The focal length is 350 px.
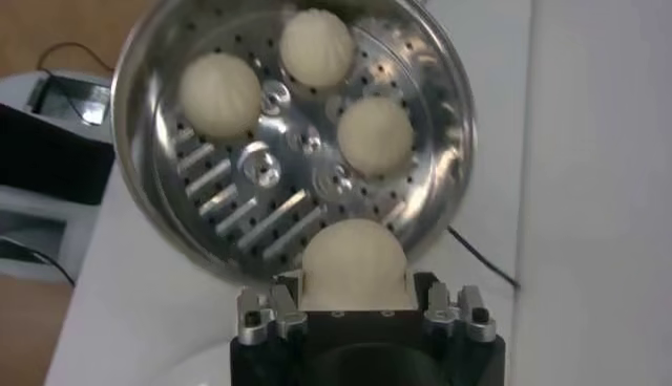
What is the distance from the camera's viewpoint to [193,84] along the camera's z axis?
0.302 meters

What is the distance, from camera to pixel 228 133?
326 millimetres

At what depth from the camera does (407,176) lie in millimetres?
355

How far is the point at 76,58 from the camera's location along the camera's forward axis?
1196 mm

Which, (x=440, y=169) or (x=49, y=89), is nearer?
(x=440, y=169)

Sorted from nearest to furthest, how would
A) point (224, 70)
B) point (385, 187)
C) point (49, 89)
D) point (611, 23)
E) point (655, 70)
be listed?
1. point (224, 70)
2. point (385, 187)
3. point (655, 70)
4. point (611, 23)
5. point (49, 89)

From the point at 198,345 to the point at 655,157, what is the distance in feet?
1.901

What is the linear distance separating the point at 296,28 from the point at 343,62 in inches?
2.14

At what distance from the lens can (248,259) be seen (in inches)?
12.57

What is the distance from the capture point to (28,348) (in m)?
1.008

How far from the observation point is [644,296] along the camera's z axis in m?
0.345

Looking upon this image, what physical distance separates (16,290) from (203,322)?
0.994 metres

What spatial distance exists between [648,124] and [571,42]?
20.5 centimetres

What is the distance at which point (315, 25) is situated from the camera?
32.6 centimetres

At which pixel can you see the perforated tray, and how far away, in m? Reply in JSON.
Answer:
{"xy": [252, 198], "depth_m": 0.330}

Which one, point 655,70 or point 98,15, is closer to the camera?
point 655,70

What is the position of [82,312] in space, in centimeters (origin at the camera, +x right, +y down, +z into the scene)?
(-31.6, 13.9, 42.1)

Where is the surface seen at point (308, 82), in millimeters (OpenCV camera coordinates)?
(-30, -116, 341)
